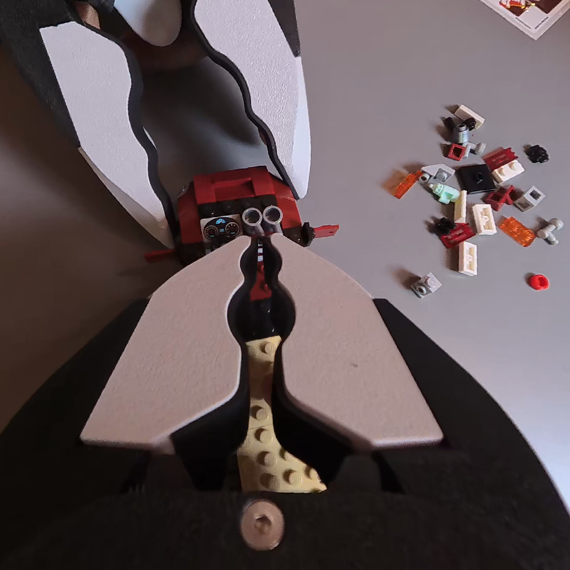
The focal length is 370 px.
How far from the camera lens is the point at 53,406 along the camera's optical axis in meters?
0.068

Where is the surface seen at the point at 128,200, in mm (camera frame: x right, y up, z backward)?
(-65, 36, -149)

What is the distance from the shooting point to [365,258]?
0.632 feet

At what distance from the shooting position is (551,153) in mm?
223

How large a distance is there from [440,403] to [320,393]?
0.073 ft

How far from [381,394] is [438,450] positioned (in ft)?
0.042

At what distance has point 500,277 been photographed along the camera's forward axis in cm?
19.9

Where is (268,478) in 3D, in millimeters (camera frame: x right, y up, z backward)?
(-7, -72, -145)

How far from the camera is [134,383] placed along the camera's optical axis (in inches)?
2.88

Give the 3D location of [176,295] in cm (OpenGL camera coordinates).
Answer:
(-2.9, -0.2, -9.6)

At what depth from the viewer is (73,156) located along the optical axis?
0.610 ft

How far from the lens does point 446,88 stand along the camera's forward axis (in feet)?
0.741

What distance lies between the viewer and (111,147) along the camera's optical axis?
0.139 m

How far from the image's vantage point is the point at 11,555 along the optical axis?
0.163 feet
